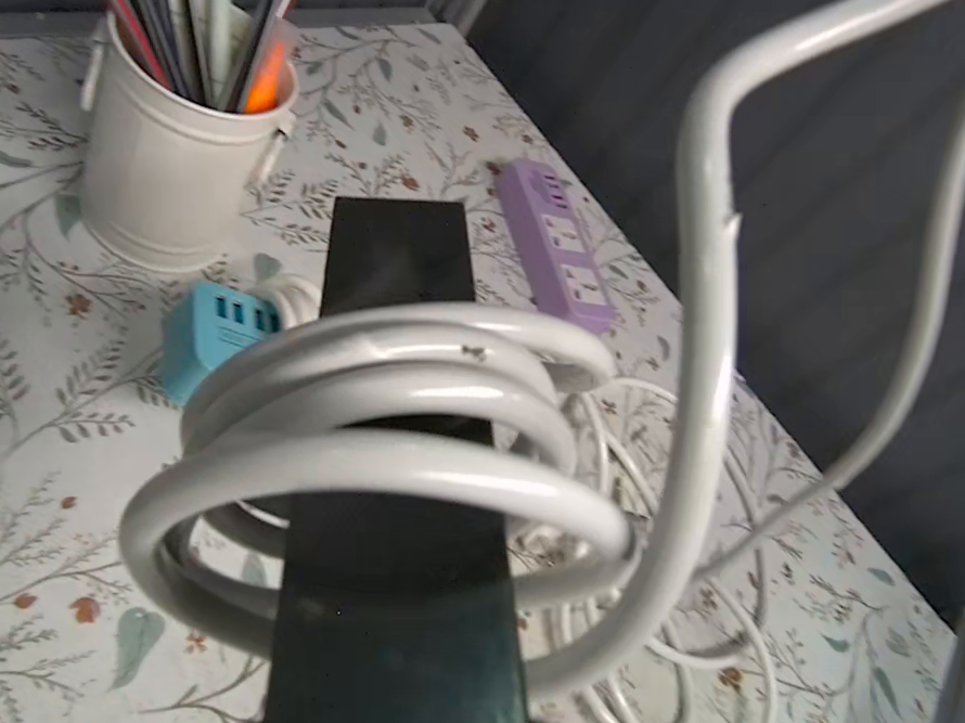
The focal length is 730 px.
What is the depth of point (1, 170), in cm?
41.1
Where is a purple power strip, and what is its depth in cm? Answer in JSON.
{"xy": [560, 266], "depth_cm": 56.5}
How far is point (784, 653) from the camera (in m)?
0.501
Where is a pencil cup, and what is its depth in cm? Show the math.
Position in the image: (177, 157)
Endpoints: (90, 132), (262, 177)
Size in pixels = √((262 − 90)² + (177 − 132)²) = 178 px
Physical size ≈ 8.9 cm
Distance = focal length × physical size / size in pixels = 730 × 8.9 / 178 = 36.5 cm
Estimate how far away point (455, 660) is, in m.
0.090
